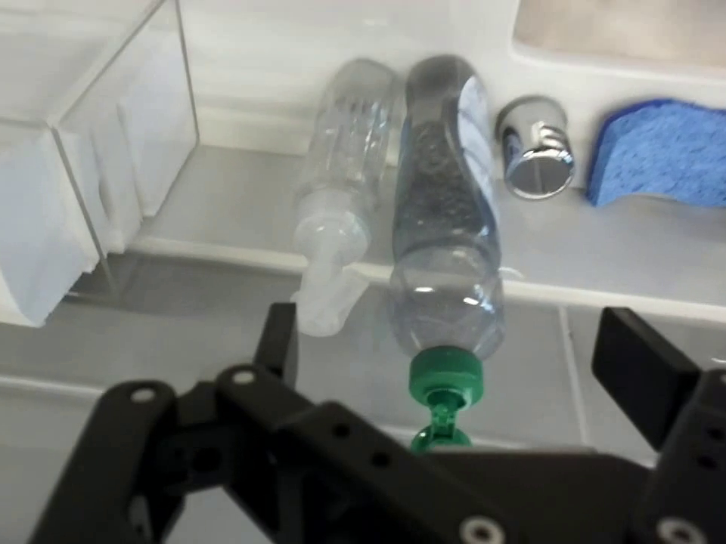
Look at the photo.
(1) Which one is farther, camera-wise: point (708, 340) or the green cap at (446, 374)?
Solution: Point (708, 340).
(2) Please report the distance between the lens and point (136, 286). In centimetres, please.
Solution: Point (136, 286) sits about 33.0 centimetres away.
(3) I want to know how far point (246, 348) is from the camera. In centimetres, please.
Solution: Maybe 31.2 centimetres.
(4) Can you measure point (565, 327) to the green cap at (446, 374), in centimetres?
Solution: They're about 15.1 centimetres apart.
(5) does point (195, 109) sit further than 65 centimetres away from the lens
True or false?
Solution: False.
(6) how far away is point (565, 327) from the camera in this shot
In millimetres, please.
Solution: Roughly 343 millimetres.
